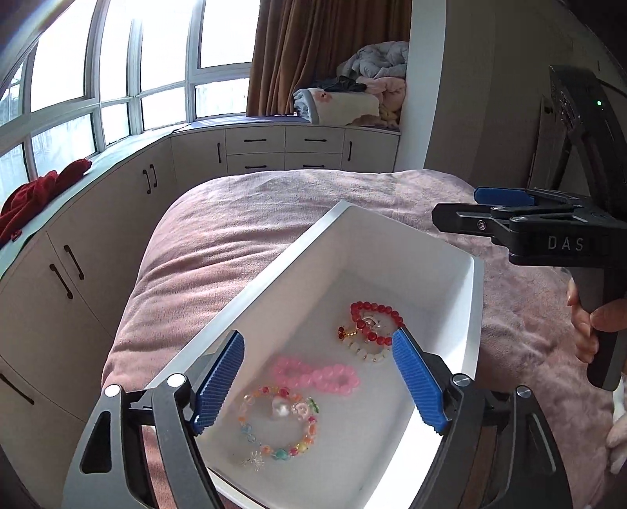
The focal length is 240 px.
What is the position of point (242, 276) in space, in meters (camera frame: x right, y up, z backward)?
(-0.098, -0.008, -0.311)

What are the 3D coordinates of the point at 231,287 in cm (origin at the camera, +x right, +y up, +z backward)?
(-10.9, -2.2, -29.7)

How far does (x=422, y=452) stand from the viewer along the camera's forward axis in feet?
0.395

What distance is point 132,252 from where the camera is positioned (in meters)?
0.825

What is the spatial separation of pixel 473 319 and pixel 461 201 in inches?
17.13

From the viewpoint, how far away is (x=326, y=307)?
29.3 centimetres

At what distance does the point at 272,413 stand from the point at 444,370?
0.176 metres

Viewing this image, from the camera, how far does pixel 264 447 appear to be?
0.563 feet

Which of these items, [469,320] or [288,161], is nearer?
[469,320]

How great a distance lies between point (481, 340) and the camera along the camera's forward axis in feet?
0.849

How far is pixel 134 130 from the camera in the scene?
1.382 m

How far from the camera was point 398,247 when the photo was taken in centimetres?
27.7

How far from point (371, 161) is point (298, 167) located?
0.479m

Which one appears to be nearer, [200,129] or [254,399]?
[254,399]

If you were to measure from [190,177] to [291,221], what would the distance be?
127.5cm

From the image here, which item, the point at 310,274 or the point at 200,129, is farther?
the point at 200,129

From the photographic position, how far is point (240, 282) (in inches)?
12.02

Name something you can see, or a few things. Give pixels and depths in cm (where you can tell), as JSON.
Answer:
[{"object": "pink bedspread", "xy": [220, 235], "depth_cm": 36.8}, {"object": "multicoloured bead bracelet", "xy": [280, 423]}, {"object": "white box", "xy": [443, 251], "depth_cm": 24.6}, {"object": "pink bracelet", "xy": [316, 376]}]
